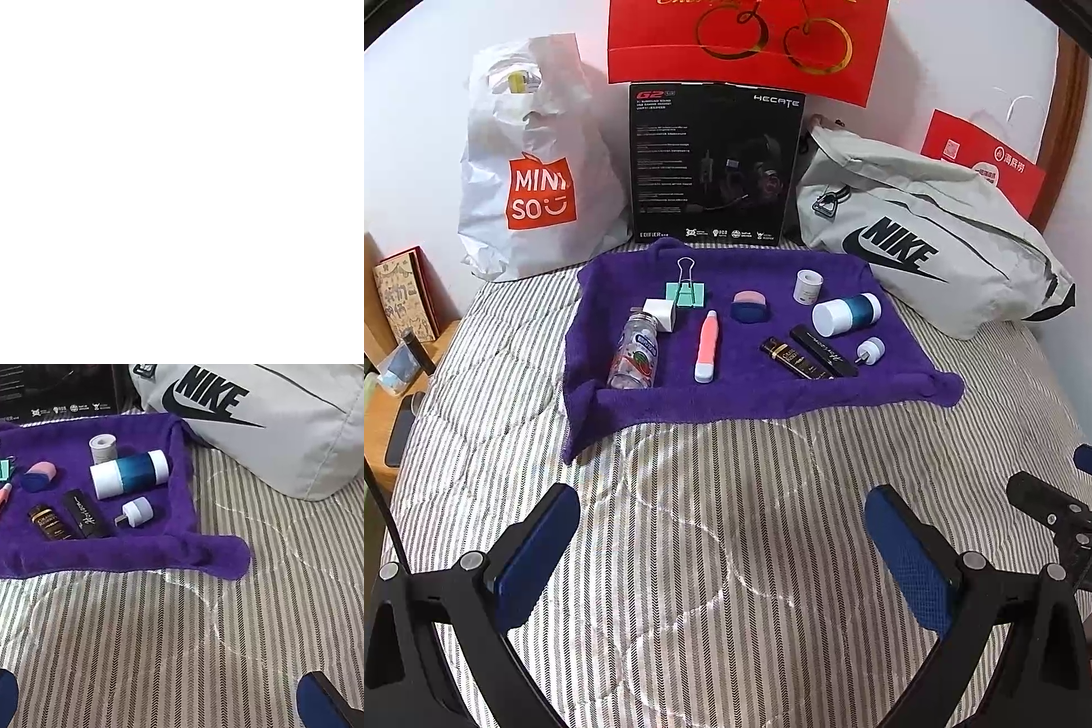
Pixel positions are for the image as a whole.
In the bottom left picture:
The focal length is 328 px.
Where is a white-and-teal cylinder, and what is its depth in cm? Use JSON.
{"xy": [129, 473], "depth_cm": 30.4}
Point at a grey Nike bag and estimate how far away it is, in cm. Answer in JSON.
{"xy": [290, 392], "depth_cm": 24.7}
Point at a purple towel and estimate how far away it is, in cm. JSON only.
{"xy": [24, 557], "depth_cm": 26.0}
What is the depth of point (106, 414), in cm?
44.0
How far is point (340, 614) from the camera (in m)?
0.247
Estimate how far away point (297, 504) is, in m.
0.322
